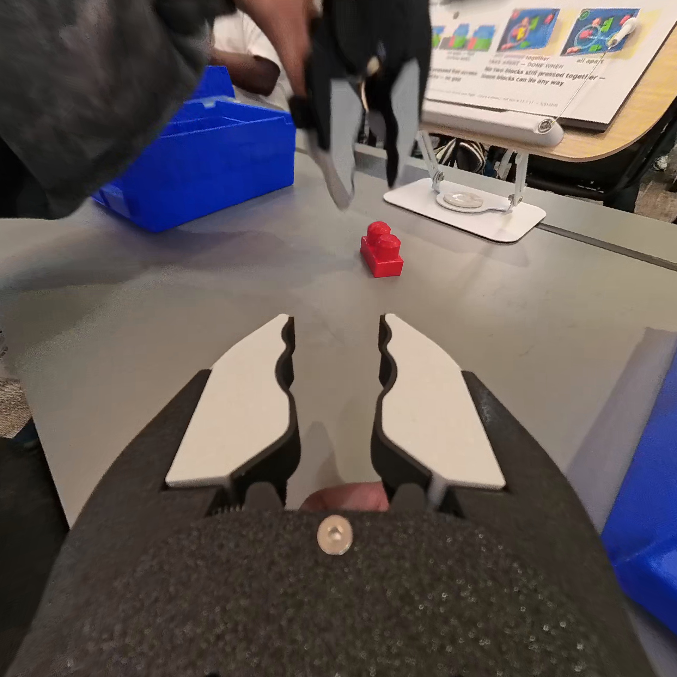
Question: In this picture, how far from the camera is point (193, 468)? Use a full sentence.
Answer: The camera sees point (193, 468) at a depth of 6.4 centimeters.

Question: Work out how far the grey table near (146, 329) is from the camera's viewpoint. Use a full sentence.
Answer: The grey table near (146, 329) sits 25.3 centimeters from the camera.

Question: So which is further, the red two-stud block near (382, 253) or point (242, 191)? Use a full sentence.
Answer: Of the red two-stud block near (382, 253) and point (242, 191), the more remote from the camera is point (242, 191).

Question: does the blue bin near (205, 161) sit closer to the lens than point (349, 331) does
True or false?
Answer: False.

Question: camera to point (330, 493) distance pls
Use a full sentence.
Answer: The range from the camera to point (330, 493) is 16.5 centimeters.

